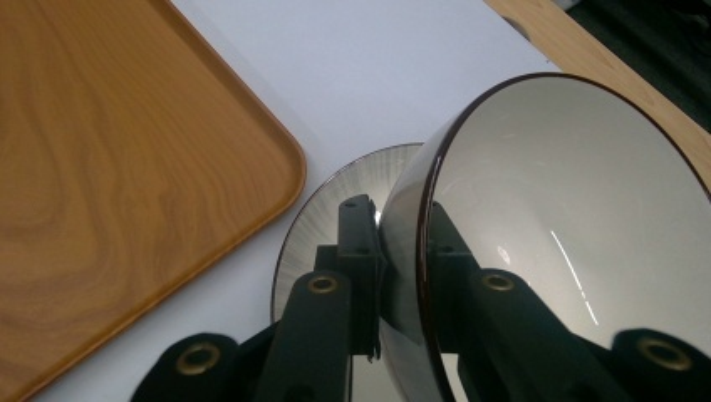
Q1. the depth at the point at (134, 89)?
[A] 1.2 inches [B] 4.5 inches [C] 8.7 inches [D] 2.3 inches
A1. C

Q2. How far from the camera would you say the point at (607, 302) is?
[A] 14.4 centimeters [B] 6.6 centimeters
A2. A

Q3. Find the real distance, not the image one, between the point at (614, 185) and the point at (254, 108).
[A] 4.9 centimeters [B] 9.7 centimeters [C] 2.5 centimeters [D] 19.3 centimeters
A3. D

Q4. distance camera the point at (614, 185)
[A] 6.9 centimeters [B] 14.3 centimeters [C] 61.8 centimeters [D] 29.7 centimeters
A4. B

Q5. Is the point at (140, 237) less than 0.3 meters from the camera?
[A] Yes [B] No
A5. A

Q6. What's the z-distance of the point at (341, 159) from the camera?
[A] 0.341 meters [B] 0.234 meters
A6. B

